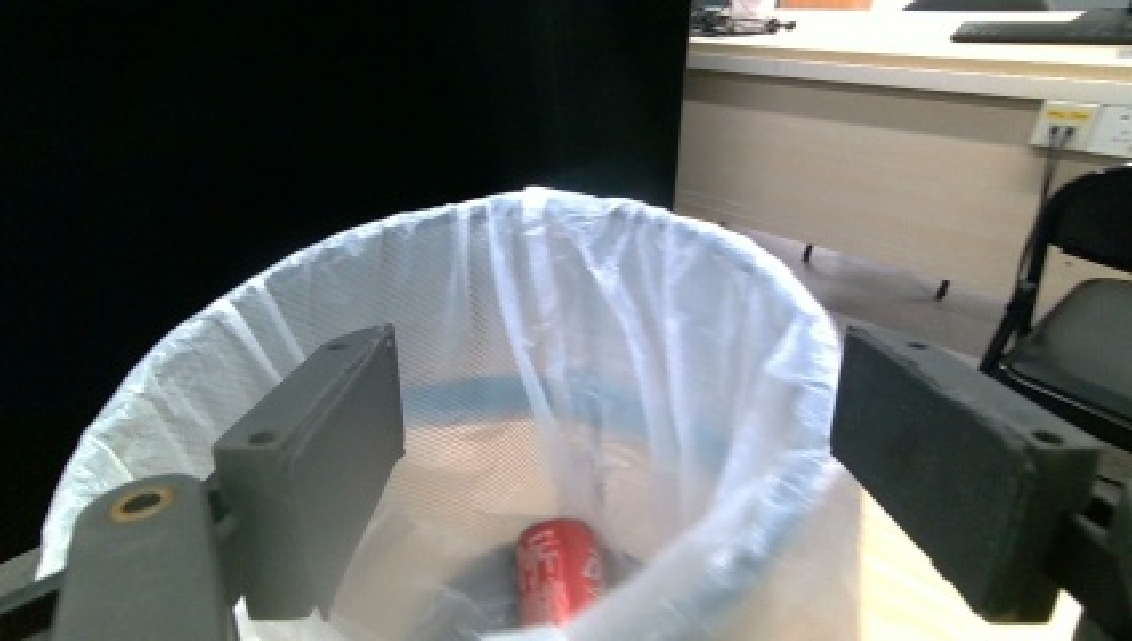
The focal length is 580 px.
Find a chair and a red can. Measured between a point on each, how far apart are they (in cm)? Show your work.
Chair: pixel (1082, 321), depth ≈ 94.5 cm
Red can: pixel (559, 570), depth ≈ 35.6 cm
Difference across the image ≈ 87.0 cm
Depth difference = 94.5 - 35.6 = 58.9 cm
Total distance = √(difference across the image² + depth difference²) = √(87.0² + 58.9²) = 105.1 cm
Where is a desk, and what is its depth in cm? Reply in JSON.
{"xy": [906, 121], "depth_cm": 131.3}
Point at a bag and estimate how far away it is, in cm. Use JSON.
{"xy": [575, 348], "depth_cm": 31.1}
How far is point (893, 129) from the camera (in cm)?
134.1
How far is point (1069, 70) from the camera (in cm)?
108.3
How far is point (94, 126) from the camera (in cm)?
79.3
